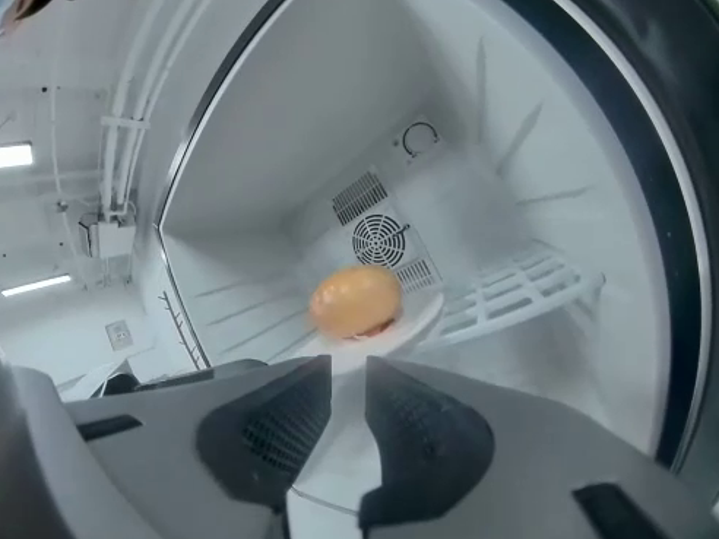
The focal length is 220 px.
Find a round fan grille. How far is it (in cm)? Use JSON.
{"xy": [377, 234], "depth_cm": 31.6}
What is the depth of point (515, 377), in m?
0.232
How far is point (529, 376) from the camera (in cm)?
21.8
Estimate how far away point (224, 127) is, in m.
0.169
